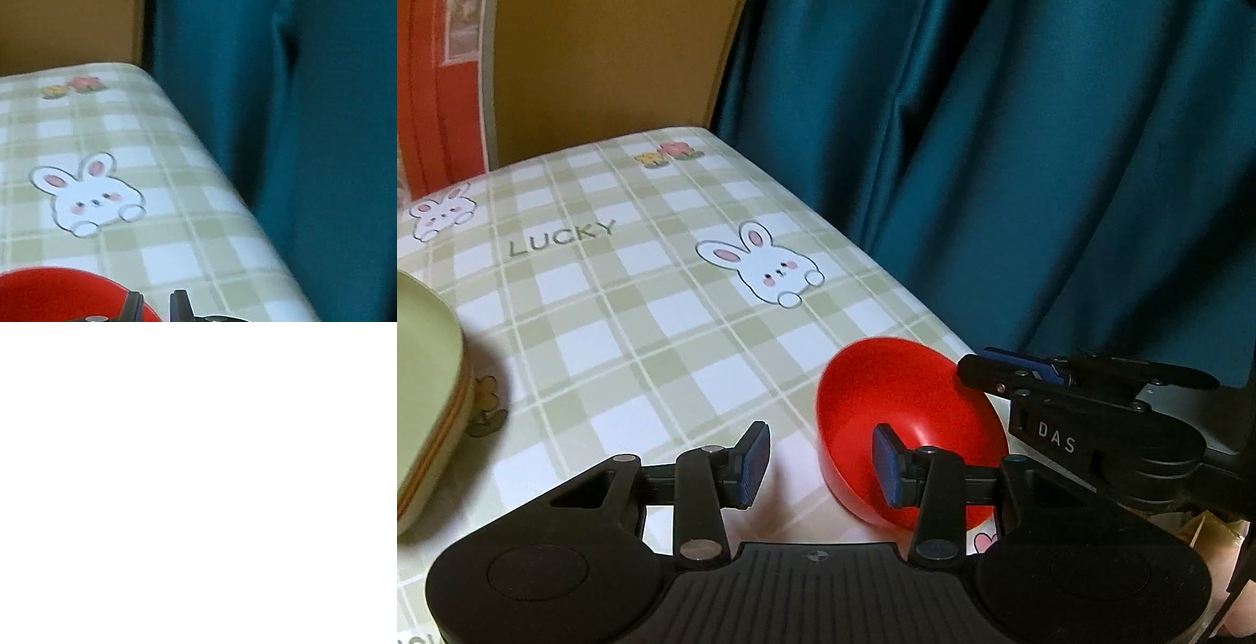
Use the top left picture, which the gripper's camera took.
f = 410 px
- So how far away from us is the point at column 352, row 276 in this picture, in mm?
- 230 mm.
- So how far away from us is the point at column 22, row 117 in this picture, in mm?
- 399 mm.
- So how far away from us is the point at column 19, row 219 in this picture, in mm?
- 279 mm.
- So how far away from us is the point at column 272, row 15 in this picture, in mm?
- 356 mm.
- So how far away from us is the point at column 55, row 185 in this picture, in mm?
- 316 mm.
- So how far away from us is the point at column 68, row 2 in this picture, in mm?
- 496 mm.
